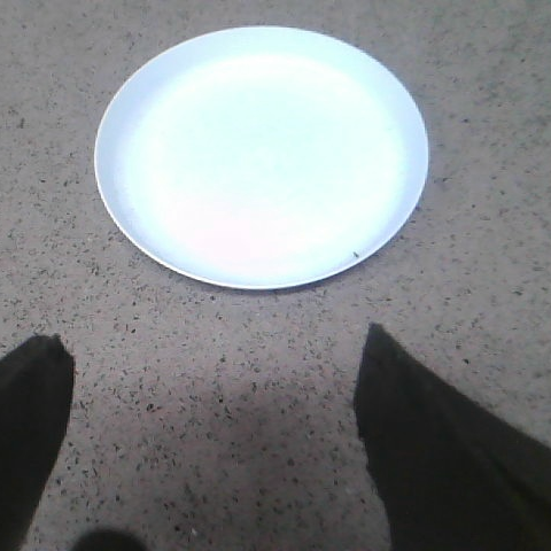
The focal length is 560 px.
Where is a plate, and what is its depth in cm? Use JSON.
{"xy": [261, 155], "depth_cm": 33.6}
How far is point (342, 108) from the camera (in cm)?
34.9
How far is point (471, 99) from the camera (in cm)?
34.6
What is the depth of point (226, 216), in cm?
31.6
